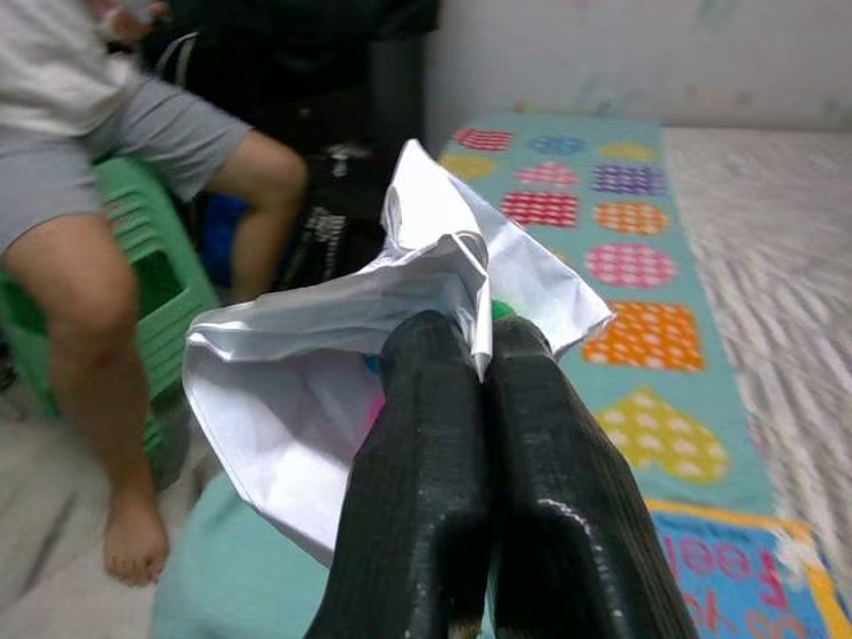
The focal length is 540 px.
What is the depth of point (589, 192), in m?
0.949
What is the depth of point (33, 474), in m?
1.003
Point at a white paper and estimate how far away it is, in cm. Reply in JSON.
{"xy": [282, 392], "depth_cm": 12.2}
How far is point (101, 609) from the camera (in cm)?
82.1
